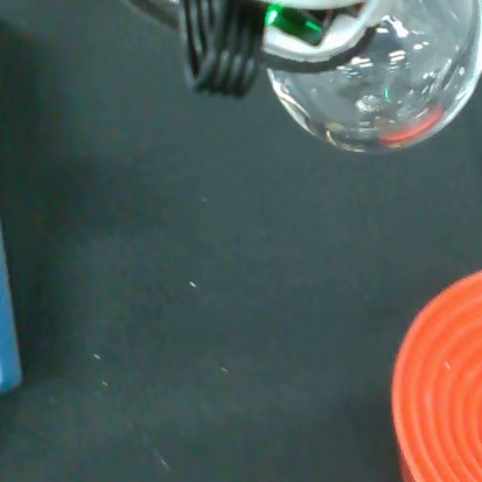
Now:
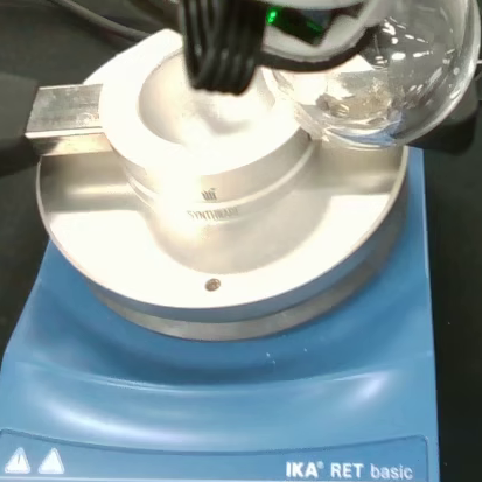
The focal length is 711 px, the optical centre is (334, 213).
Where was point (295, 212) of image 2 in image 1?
out of view
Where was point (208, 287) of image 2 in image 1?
out of view
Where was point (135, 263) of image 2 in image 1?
out of view
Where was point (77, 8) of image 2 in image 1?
out of view
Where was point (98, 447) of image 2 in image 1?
out of view
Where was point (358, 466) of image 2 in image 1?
out of view
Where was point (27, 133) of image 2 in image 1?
out of view
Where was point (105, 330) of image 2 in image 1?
out of view
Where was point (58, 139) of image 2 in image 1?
out of view
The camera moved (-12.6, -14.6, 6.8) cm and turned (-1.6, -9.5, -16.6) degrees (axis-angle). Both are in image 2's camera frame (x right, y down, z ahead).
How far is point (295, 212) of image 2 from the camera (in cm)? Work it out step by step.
Same point in image 1: out of view, so can't triangulate
Depth: about 25.5 cm
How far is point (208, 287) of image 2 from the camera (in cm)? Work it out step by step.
Same point in image 1: out of view, so can't triangulate
Depth: about 24.2 cm
